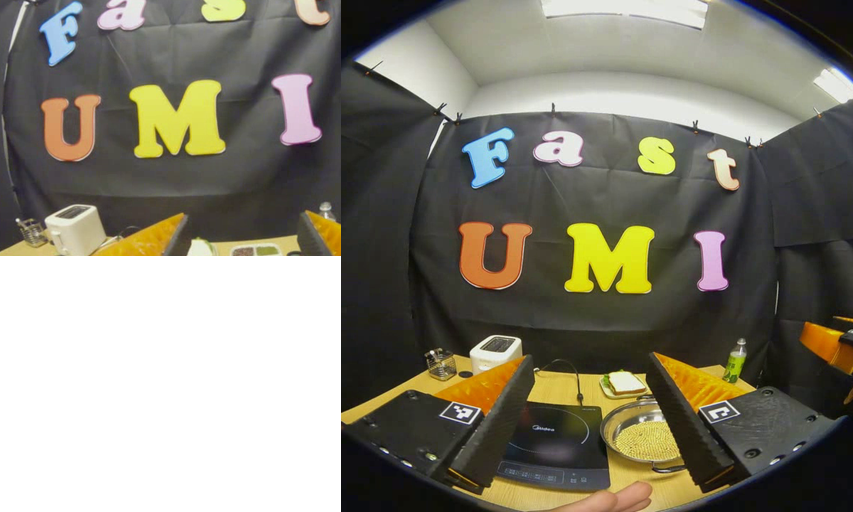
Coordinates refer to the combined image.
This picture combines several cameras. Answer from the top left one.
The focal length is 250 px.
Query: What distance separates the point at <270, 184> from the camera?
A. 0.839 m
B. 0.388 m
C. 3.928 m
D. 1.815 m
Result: A
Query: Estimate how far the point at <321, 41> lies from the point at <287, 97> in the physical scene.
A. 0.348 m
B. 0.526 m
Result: A
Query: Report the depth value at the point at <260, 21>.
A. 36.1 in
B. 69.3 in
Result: A
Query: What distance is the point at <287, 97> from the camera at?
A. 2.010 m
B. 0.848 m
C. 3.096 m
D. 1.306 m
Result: B
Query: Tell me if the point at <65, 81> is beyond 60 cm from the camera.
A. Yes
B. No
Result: A
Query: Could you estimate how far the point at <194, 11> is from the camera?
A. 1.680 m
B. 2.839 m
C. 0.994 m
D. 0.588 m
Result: C
